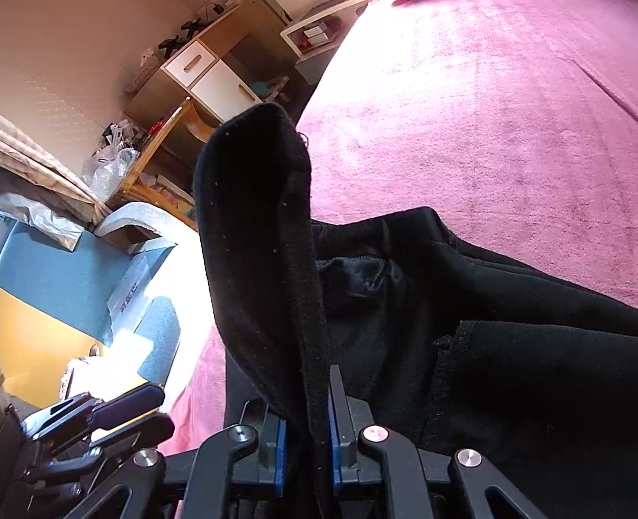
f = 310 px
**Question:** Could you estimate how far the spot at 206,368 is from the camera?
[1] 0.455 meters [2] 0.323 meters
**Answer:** 2

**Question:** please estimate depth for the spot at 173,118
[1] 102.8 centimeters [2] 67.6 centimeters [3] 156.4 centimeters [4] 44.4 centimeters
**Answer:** 1

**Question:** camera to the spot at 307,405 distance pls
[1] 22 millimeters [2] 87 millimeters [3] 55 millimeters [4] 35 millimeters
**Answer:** 2

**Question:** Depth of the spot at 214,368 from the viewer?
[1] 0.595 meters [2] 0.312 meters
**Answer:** 2

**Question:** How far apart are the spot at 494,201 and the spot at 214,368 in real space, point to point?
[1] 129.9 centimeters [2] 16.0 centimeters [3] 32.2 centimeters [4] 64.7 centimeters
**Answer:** 3

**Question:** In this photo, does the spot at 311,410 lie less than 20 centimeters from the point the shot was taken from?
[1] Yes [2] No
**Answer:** 1

